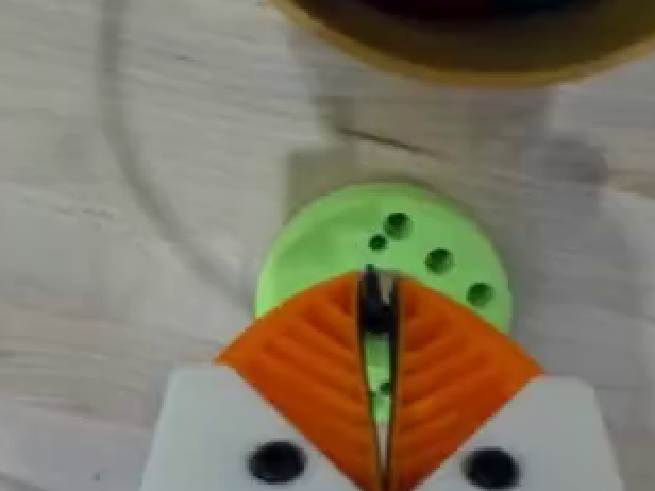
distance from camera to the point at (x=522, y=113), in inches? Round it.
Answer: 10 in
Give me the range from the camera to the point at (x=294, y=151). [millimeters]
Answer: 268 mm
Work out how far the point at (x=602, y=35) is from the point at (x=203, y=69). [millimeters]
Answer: 135 mm
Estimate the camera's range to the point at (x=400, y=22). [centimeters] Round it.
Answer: 20 cm
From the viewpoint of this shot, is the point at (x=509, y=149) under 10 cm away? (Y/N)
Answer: N
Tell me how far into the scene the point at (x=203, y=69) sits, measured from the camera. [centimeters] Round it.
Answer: 26 cm
